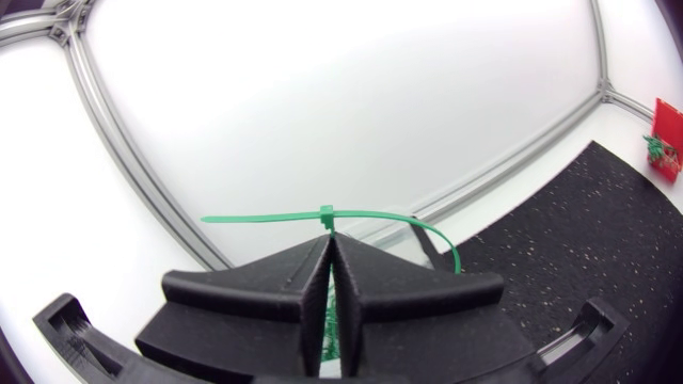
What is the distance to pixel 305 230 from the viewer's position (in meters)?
0.480

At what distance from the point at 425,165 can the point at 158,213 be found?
52.5 cm

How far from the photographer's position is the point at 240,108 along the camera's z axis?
0.356m

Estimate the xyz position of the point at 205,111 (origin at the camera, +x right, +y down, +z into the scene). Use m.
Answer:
(-0.205, -0.102, 0.348)

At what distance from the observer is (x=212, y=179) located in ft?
1.322

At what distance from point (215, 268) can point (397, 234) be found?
38.9 cm

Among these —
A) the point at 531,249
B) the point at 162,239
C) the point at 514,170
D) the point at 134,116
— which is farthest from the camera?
the point at 514,170

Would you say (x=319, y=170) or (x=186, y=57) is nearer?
(x=186, y=57)

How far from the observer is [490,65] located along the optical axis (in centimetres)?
37.1

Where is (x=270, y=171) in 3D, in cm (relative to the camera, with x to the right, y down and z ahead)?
(-10.6, -0.5, 41.3)

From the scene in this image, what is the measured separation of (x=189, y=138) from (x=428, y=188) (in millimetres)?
471

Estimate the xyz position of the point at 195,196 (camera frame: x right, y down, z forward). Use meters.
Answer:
(-0.260, 0.044, 0.412)

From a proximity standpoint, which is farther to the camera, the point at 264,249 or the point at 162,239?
the point at 264,249

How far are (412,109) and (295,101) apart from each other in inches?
7.90

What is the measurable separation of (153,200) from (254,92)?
0.271m

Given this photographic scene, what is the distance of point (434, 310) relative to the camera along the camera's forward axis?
0.036 meters

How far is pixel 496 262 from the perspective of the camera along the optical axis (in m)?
0.314

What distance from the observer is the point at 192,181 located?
0.398 meters

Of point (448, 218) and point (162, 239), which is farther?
point (448, 218)

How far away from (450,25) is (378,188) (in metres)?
0.340

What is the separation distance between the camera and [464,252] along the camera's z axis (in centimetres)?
36.6

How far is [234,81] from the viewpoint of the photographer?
1.100 feet

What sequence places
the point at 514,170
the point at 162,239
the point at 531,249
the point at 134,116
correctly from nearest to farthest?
the point at 531,249
the point at 134,116
the point at 162,239
the point at 514,170
